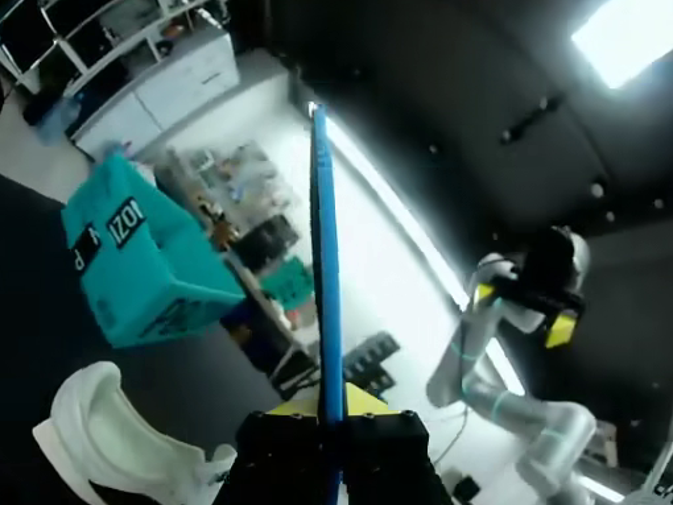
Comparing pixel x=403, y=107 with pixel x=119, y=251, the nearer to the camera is pixel x=119, y=251.
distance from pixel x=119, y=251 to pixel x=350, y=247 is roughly 307 cm
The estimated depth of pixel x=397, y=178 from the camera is 342 cm.
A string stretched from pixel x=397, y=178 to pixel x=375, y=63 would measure 150 cm.
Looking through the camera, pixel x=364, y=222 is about 345 cm away.
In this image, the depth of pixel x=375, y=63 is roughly 274 cm.
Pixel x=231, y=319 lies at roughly 260 cm from the camera.
